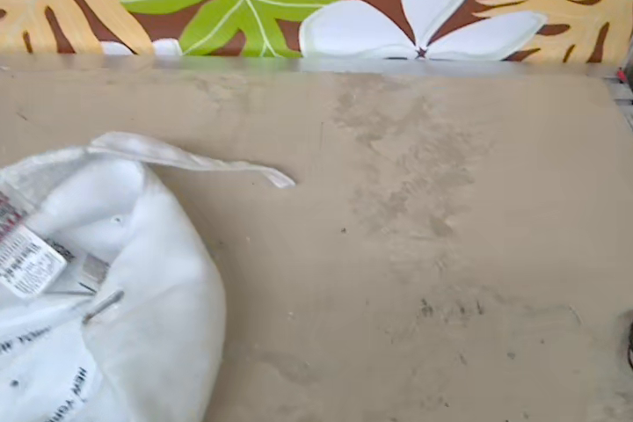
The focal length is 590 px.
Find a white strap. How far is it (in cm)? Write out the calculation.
Position in the image: (130, 146)
Opposite edges: (96, 138), (295, 182)
Size in pixels = √((295 − 96)² + (182 − 138)²) = 204 px
Actual size ≈ 13.6 cm
Distance = focal length × actual size / size in pixels = 590 × 13.6 / 204 = 39.3 cm
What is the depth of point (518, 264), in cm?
40.6
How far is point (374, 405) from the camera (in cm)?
33.3
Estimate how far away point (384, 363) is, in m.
0.350
